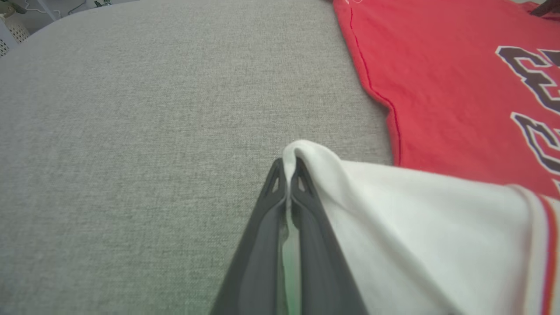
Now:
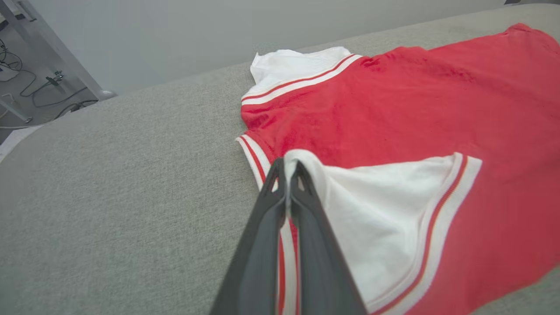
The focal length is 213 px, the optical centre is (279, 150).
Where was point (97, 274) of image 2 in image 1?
[97, 122]
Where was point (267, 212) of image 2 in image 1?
on the gripper
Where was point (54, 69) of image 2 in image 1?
out of view
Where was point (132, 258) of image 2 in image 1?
[138, 114]
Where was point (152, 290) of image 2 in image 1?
[149, 145]
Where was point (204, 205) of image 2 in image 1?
[227, 85]
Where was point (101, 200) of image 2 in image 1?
[120, 64]
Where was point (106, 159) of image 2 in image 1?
[135, 34]
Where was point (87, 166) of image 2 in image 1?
[115, 37]
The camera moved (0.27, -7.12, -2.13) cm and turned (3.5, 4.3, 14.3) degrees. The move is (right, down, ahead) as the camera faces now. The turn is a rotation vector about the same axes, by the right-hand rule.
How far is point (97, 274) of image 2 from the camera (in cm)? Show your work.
In image 1: (97, 122)
Lens distortion: too large to triangulate
Depth: about 15.1 cm
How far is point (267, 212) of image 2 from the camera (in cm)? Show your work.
In image 1: it moves with the camera, so can't triangulate
Depth: about 7.5 cm
